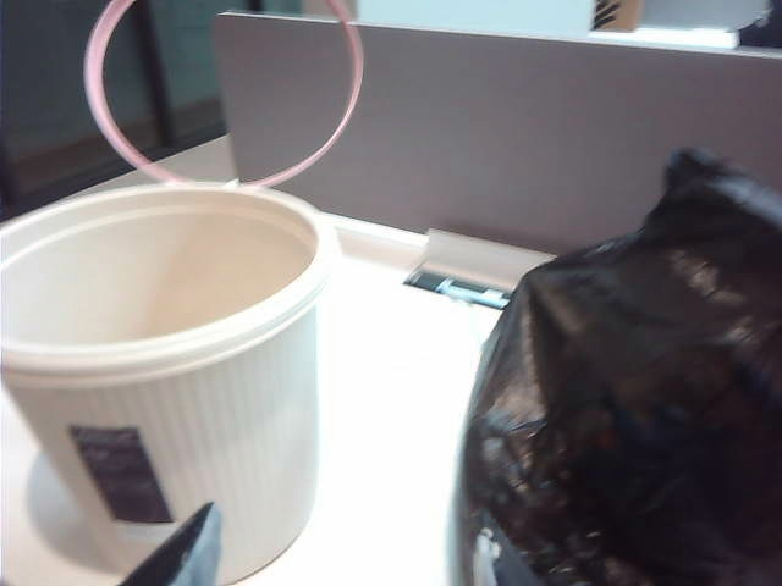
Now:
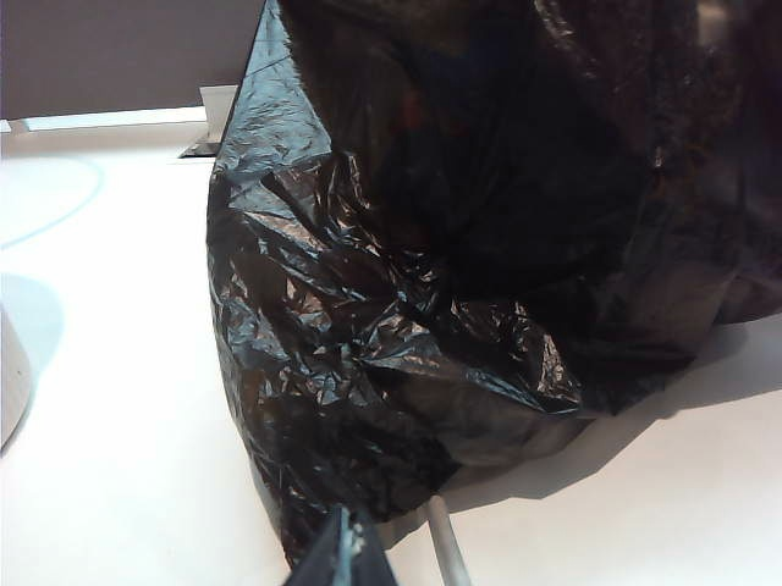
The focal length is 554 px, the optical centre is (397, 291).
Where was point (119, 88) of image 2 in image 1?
[368, 209]
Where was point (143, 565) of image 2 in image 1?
out of view
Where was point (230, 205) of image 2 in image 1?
[483, 453]
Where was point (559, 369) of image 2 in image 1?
out of view
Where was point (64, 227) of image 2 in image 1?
[326, 337]
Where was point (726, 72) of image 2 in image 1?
out of view
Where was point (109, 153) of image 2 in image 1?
[352, 262]
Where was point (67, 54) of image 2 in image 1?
[339, 179]
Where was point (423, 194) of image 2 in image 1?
[602, 489]
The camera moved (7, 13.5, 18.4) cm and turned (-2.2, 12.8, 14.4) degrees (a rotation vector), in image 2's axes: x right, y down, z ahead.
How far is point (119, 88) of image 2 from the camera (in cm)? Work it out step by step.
In image 1: (368, 209)
Lens distortion: small
With the camera's turn undone = (368, 209) rotated by (2.2, -12.8, -14.4) degrees = (217, 210)
Parallax in y = 210 - 88 = 122 px
Pixels from centre = 210 - 291 = -81 px
Depth = (focal length * move down - pixels from centre * move ahead) / parallax = (554 * 13.5 - (-81) * 18.4) / 122 = (7479 - (-1490.4)) / 122 = 8969.4 / 122 = 73.5 cm
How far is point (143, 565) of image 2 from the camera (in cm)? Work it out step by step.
In image 1: out of view, so can't triangulate
Depth ≈ 23.0 cm
